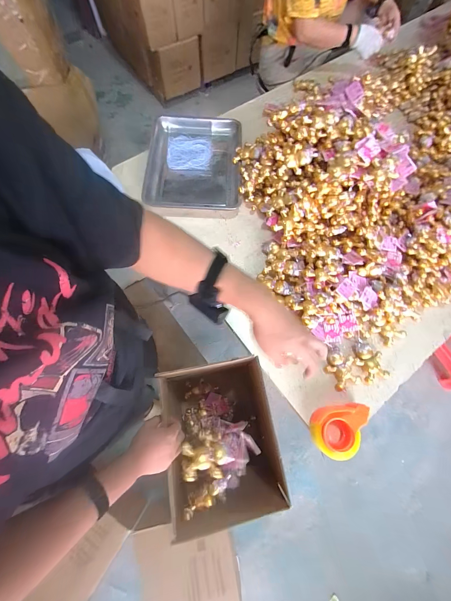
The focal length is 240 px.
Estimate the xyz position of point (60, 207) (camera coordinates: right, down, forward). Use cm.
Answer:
(-14.4, -8.2, 21.2)

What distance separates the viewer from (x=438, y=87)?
3.385ft

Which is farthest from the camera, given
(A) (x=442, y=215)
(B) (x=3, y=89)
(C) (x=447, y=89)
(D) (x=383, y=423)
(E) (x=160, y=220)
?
(D) (x=383, y=423)

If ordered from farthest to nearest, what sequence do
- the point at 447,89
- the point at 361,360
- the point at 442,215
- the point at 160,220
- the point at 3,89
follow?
the point at 447,89 → the point at 442,215 → the point at 361,360 → the point at 160,220 → the point at 3,89

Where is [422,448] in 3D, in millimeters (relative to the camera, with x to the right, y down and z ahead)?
(1038, 780, 1274)

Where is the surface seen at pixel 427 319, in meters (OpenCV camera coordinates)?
(0.651, 0.063, 0.780)

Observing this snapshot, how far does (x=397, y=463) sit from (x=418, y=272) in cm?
103.2

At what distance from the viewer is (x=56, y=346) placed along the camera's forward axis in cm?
21.6

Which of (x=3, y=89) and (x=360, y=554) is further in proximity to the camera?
(x=360, y=554)

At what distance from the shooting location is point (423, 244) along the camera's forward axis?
0.755m

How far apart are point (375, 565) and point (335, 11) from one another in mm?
2455

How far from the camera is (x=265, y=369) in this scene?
0.712 m

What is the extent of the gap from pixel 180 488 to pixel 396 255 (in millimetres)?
909

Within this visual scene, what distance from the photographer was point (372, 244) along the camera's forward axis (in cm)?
74.8

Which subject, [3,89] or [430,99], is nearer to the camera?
[3,89]

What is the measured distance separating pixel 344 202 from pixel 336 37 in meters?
0.874

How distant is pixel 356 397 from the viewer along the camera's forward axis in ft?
2.255

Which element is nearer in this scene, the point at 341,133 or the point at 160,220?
the point at 160,220

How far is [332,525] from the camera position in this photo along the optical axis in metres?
1.132

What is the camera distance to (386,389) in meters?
0.688

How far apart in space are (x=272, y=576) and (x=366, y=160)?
1757mm

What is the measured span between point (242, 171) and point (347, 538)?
163.8 centimetres

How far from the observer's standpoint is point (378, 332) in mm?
738
